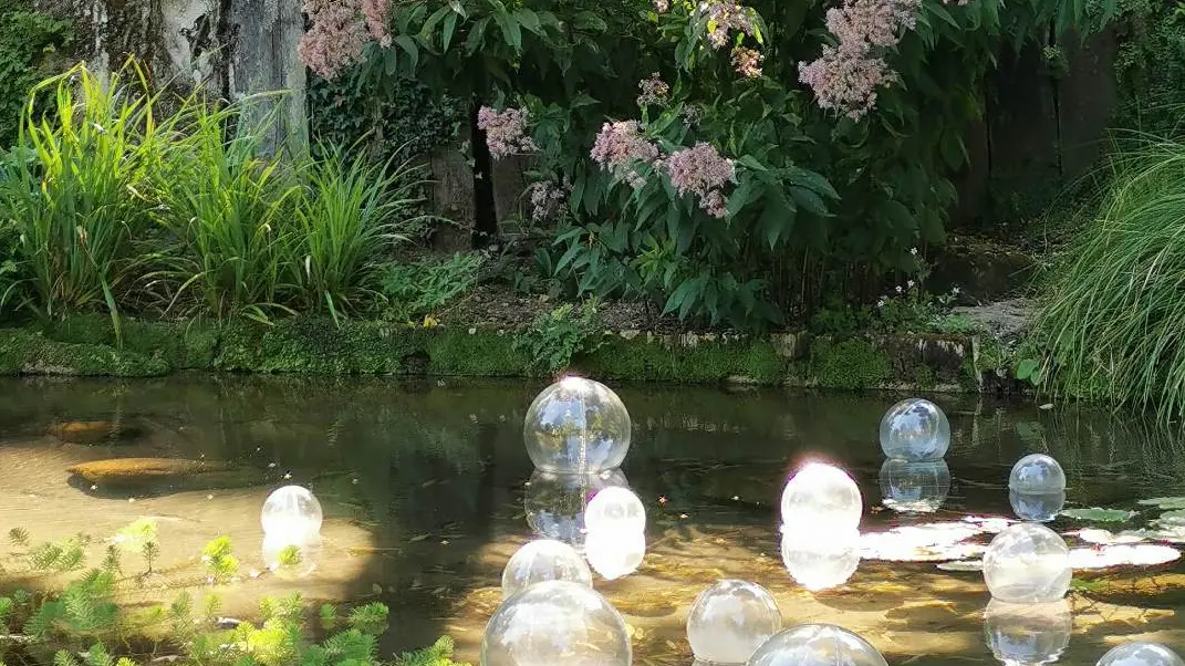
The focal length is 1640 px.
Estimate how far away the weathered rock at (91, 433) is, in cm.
667.6
